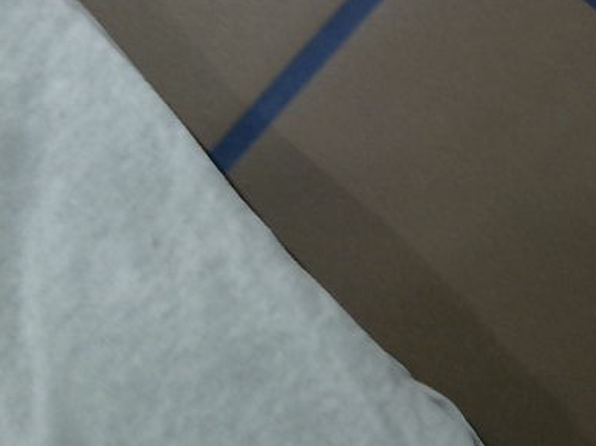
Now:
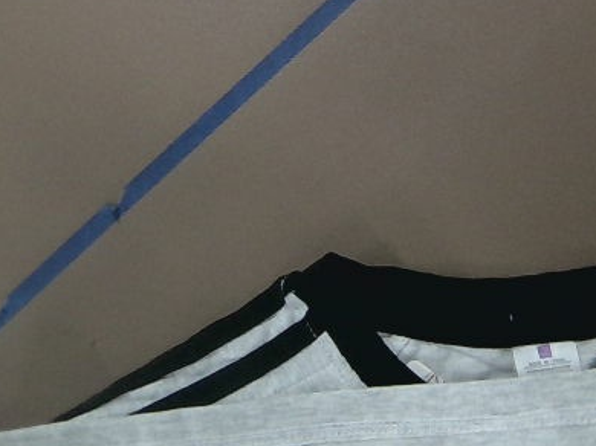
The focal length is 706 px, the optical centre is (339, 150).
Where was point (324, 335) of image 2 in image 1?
out of view
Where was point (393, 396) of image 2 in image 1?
out of view
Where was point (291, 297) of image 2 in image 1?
out of view
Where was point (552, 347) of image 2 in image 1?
out of view
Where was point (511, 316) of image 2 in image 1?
out of view
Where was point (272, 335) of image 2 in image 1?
out of view
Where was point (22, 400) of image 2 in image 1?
out of view
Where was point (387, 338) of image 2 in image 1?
out of view
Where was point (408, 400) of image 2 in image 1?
out of view
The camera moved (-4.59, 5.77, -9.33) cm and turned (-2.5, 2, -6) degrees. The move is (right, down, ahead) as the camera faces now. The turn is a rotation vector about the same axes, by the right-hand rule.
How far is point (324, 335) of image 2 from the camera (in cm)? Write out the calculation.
Match in image 1: out of view, so can't triangulate
Estimated depth ≈ 30.9 cm
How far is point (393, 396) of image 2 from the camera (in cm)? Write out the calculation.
Match in image 1: out of view, so can't triangulate
Estimated depth ≈ 29.8 cm
